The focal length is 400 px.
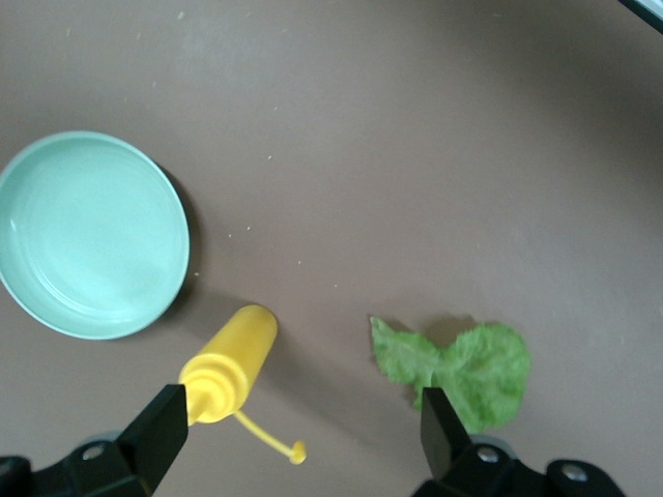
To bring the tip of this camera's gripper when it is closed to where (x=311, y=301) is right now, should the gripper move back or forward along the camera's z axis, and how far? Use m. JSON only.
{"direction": "forward", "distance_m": 0.238}

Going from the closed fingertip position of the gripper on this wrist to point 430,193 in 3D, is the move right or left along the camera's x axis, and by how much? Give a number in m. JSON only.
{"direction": "right", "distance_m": 0.103}

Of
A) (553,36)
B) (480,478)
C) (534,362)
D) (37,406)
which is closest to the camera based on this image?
(480,478)

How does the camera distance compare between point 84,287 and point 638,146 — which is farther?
point 84,287

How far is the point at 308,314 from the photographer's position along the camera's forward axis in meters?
0.404

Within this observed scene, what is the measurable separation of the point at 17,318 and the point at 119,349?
11.5 centimetres

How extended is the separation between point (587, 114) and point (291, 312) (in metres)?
0.337

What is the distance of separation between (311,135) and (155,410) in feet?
0.993

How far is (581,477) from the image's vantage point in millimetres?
92

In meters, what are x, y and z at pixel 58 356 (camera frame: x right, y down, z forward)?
(-0.294, 0.114, 0.423)

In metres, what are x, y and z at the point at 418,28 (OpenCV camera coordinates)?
(0.077, -0.204, 0.365)

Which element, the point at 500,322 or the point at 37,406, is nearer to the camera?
the point at 500,322

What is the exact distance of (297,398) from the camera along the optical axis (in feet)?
1.362

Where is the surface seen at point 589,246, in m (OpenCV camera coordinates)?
(0.246, -0.003, 0.382)

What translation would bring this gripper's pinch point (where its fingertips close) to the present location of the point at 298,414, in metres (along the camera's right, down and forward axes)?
(-0.026, 0.112, 0.254)

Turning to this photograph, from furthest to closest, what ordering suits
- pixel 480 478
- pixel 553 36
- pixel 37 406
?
pixel 37 406 > pixel 553 36 > pixel 480 478

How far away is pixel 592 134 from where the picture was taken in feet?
1.213

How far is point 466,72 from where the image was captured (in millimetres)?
368

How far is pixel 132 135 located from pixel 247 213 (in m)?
0.136

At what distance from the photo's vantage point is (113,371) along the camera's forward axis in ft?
1.385

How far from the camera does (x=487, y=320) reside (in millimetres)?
396

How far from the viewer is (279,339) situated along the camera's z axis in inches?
16.08

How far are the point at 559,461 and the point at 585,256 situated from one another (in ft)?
1.116

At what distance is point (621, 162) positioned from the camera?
371 millimetres

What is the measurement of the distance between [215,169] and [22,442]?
0.372 m

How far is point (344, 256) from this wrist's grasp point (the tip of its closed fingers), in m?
0.238
